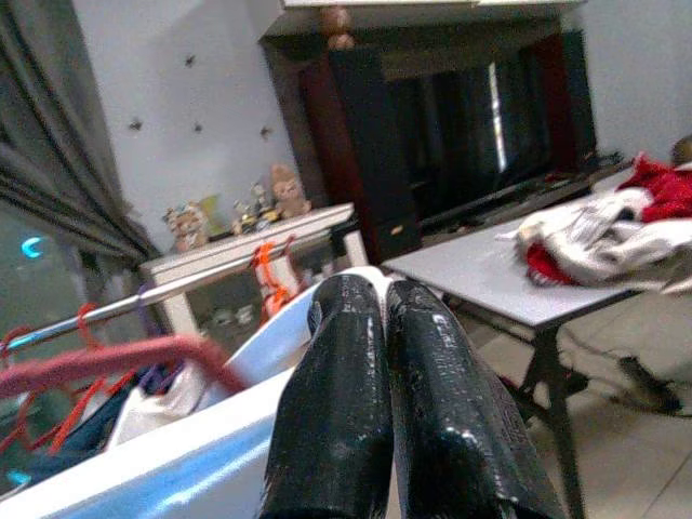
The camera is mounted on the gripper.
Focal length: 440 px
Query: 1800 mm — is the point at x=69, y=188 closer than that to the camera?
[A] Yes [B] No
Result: A
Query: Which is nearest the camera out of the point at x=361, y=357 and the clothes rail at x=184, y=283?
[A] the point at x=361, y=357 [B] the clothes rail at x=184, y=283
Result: A
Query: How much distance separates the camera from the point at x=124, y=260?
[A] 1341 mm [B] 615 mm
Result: A
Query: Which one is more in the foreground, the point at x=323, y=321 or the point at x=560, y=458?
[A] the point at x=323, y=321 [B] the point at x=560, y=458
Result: A
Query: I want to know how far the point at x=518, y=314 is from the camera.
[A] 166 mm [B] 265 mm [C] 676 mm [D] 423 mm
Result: C
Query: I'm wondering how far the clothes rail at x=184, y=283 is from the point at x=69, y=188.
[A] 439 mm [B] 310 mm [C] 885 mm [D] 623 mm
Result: C
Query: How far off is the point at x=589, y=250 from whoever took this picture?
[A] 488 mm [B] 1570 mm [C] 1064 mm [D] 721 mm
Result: D
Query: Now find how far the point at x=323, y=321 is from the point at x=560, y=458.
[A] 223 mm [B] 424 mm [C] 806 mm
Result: C
